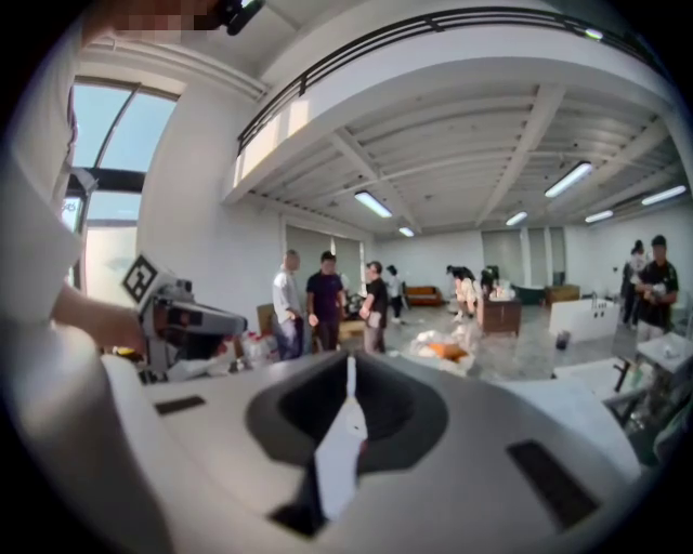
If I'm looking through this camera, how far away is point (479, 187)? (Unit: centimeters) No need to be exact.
246 cm
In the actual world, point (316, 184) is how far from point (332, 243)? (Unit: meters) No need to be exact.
2.34 m
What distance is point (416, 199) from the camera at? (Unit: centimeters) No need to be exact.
319 cm
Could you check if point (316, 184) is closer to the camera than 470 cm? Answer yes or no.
Yes
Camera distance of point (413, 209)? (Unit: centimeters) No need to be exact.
376 cm
